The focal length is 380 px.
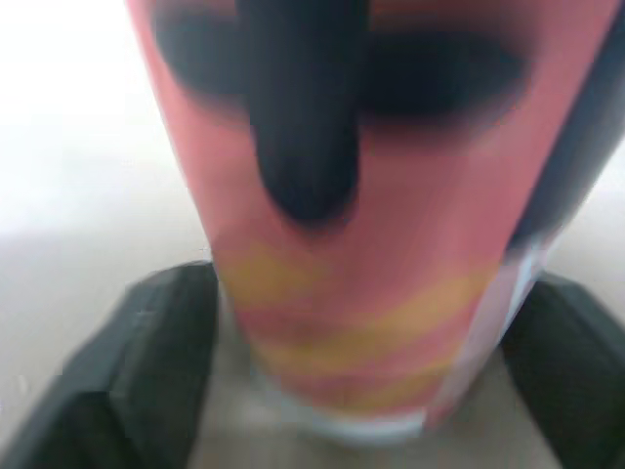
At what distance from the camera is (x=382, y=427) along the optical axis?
0.228ft

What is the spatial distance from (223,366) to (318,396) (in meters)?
0.027

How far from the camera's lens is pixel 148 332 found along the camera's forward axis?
0.198ft

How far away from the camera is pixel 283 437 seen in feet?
0.241

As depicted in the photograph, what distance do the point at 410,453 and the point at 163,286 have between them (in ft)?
0.181

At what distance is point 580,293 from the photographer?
6.8 centimetres

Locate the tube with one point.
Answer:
[342,245]

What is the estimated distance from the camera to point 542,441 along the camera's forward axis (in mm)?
73

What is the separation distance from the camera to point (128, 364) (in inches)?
2.18

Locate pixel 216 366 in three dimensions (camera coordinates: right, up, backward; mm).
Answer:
(-22, -29, -85)

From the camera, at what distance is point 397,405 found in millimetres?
65

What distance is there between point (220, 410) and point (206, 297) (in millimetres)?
24

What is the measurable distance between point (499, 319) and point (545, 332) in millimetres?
11

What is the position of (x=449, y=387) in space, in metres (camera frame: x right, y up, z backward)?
(0.024, -0.026, -0.067)

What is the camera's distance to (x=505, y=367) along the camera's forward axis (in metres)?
0.078
